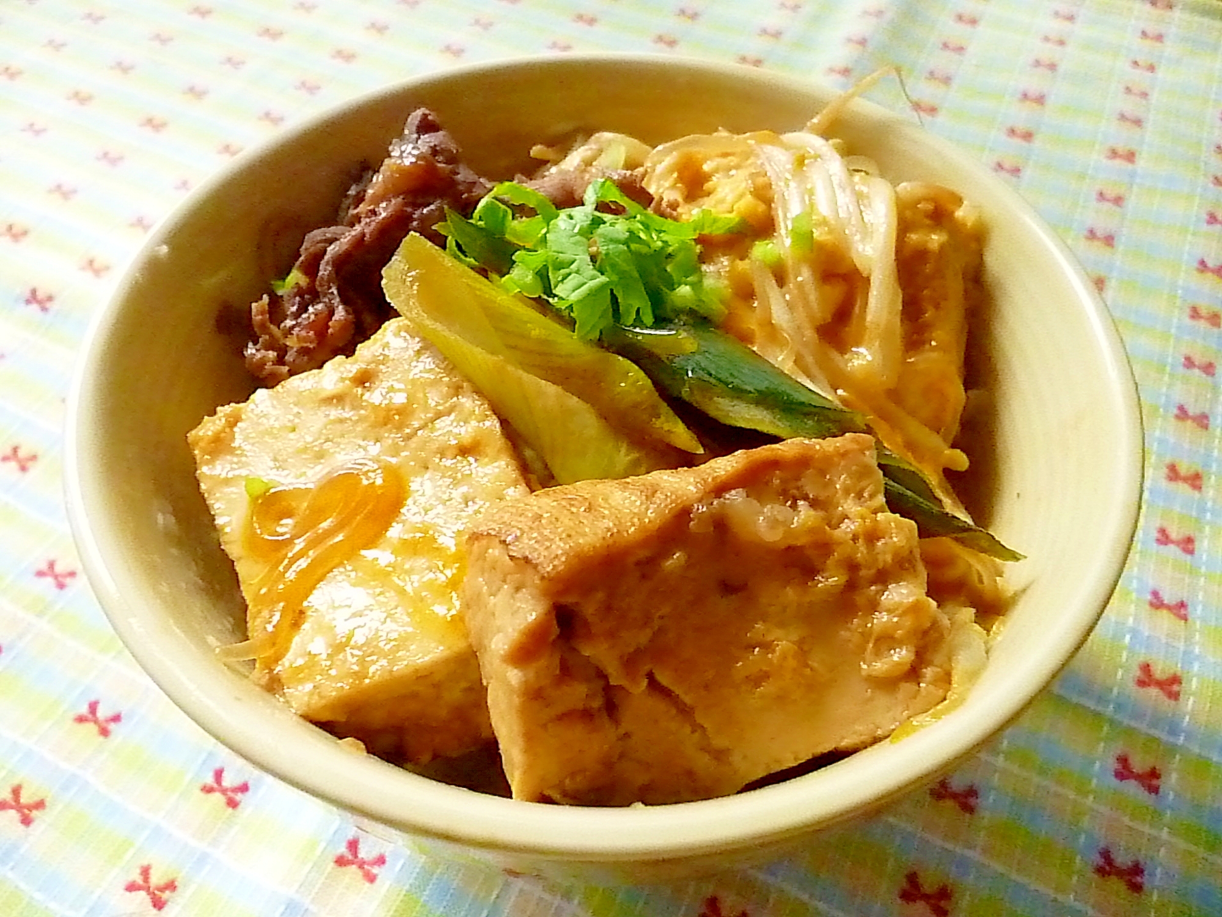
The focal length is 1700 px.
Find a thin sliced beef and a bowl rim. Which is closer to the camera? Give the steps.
Thin sliced beef: pixel (360, 253), depth: about 28.4 cm
Bowl rim: pixel (519, 815), depth: about 20.8 cm
Comparison: 20.8 < 28.4
Answer: bowl rim
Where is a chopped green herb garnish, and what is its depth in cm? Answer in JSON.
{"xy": [591, 254], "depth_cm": 26.3}
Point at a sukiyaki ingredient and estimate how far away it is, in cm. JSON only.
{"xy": [701, 625], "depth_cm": 22.2}
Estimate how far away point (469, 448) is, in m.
0.250
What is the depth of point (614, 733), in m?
0.222
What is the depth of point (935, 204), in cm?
28.0
